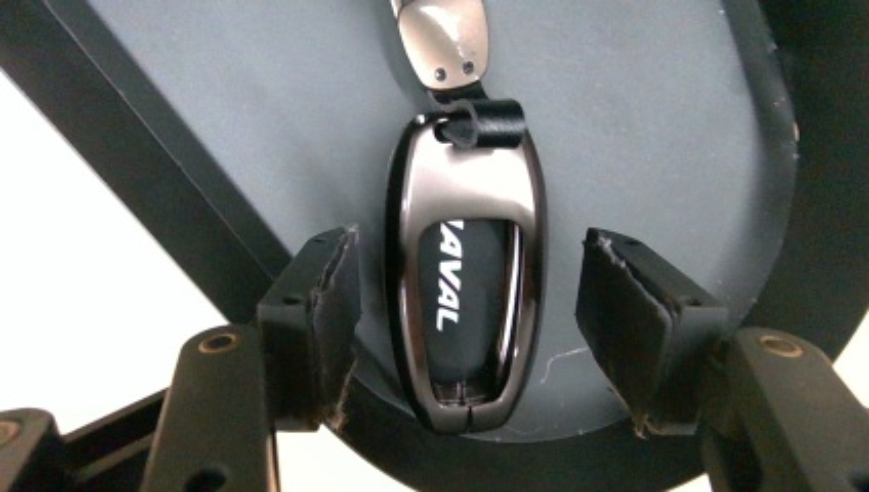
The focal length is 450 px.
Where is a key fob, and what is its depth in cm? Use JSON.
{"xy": [466, 199], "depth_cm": 10.5}
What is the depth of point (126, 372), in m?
0.126
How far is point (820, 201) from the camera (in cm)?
12.6
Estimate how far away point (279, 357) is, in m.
0.072
